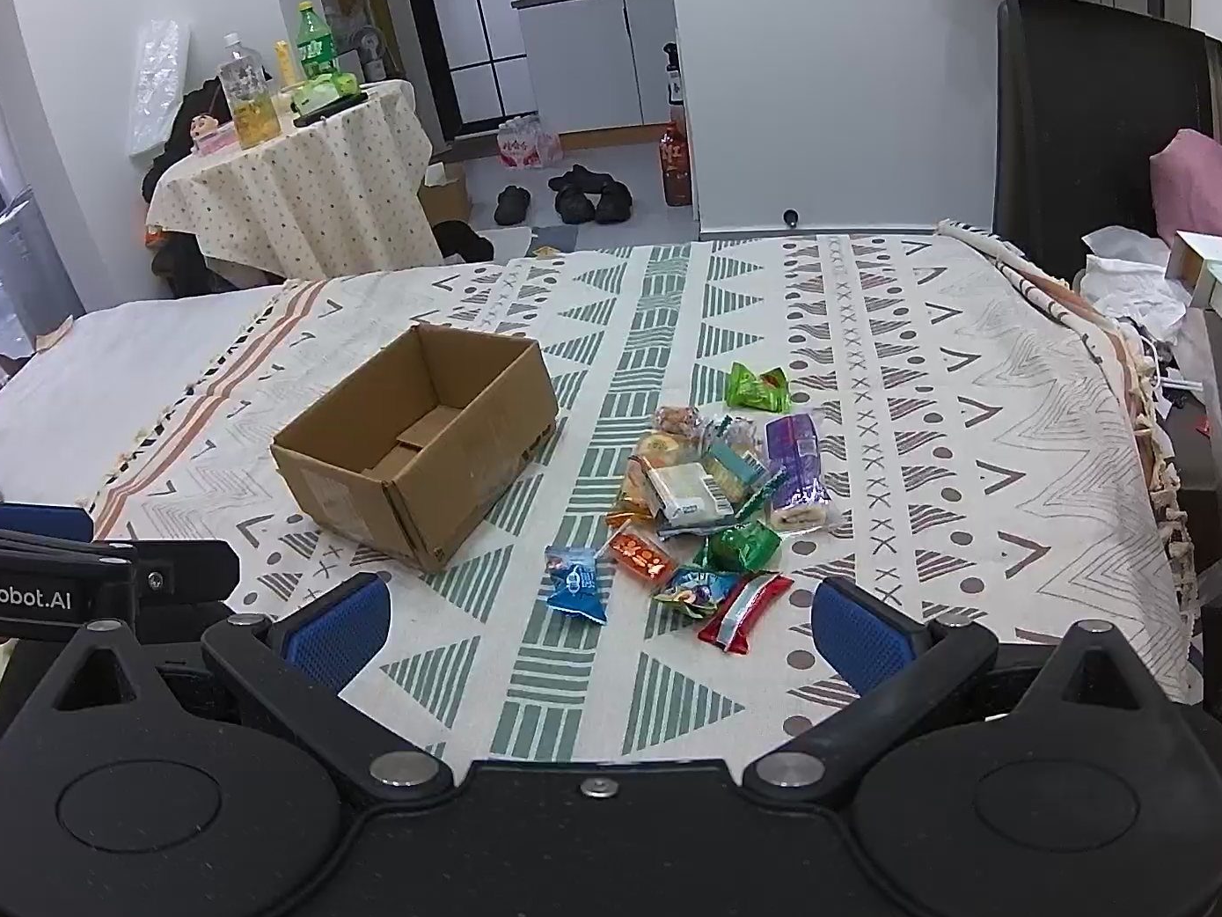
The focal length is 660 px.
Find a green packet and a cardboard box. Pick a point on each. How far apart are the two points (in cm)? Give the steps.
Green packet: at (768, 392), depth ≈ 58.2 cm
Cardboard box: at (416, 466), depth ≈ 44.2 cm
Offset across the image ≈ 28.6 cm
Depth offset = 58.2 - 44.2 = 14.0 cm
Distance = √(offset across the image² + depth offset²) = √(28.6² + 14.0²) = 31.8 cm
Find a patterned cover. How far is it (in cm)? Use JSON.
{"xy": [984, 474], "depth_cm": 46.4}
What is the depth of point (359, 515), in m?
0.470
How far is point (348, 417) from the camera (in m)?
0.566
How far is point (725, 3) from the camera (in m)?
1.402
